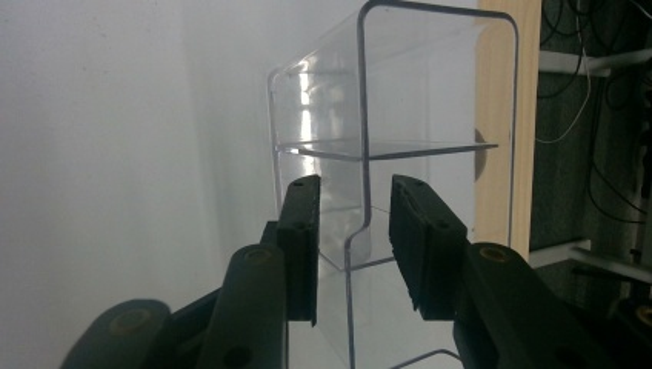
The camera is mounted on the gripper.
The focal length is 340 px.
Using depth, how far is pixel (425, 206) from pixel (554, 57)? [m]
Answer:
Around 1.378 m.
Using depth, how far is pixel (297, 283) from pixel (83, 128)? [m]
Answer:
Around 0.133 m.
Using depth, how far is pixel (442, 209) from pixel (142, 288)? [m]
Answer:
Around 0.154 m.
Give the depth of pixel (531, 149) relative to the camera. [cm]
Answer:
Around 29.7 cm.
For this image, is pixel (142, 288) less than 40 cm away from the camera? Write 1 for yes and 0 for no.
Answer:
1
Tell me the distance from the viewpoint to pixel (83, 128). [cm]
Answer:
Around 14.9 cm.
